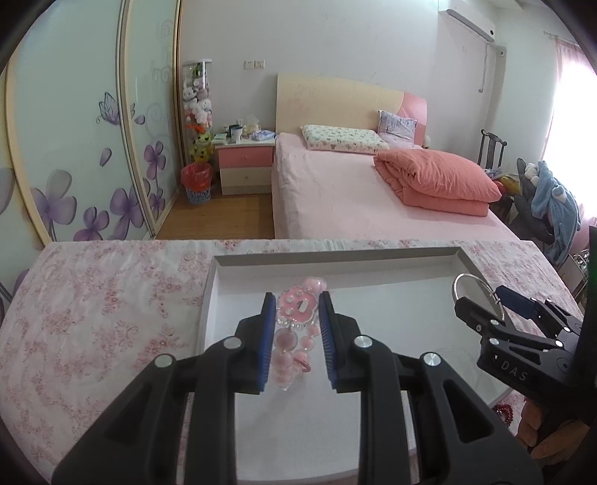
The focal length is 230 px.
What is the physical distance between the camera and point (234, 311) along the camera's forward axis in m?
0.21

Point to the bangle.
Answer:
(460, 278)

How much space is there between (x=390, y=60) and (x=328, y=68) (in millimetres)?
631

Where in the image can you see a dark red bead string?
(503, 412)

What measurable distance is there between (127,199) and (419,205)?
1630 millimetres

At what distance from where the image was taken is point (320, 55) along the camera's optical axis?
1.47 m

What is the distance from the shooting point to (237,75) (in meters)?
1.51

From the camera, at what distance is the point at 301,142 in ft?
5.46

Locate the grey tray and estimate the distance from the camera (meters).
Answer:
[335,257], 0.248 meters

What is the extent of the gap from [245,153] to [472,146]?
8.990ft

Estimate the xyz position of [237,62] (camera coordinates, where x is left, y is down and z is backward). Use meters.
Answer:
(0.505, -1.520, -1.432)

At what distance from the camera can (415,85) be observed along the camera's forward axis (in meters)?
1.65

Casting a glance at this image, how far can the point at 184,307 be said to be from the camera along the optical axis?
0.21m

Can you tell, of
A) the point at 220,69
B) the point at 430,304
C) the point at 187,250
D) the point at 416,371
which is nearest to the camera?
the point at 416,371

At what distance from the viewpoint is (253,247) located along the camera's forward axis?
291 mm

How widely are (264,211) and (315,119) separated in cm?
92.8

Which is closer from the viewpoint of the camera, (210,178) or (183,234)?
(183,234)

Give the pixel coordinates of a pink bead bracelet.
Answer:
[294, 328]

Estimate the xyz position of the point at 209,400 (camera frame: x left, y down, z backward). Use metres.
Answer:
(0.023, 0.041, -0.047)

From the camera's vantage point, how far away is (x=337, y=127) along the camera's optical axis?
176.8 cm

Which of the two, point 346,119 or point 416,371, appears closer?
point 416,371
